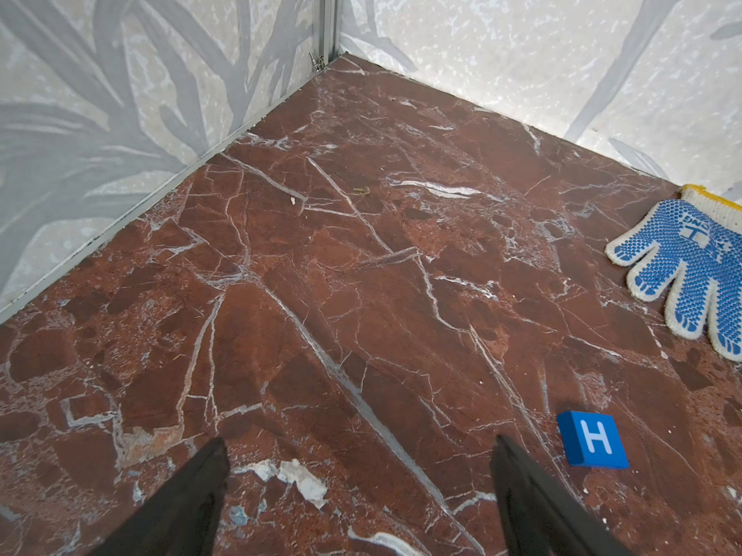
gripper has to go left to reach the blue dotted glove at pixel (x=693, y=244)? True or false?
False
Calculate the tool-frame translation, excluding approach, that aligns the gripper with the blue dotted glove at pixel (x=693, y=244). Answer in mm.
The gripper should go 356 millimetres to the right and 30 millimetres down.
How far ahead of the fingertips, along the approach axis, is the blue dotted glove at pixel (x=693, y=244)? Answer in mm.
About 239 millimetres along the axis.
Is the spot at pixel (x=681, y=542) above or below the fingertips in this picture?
The spot at pixel (x=681, y=542) appears below the fingertips in the picture.
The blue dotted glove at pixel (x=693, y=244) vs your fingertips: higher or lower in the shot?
The blue dotted glove at pixel (x=693, y=244) is higher in the shot.
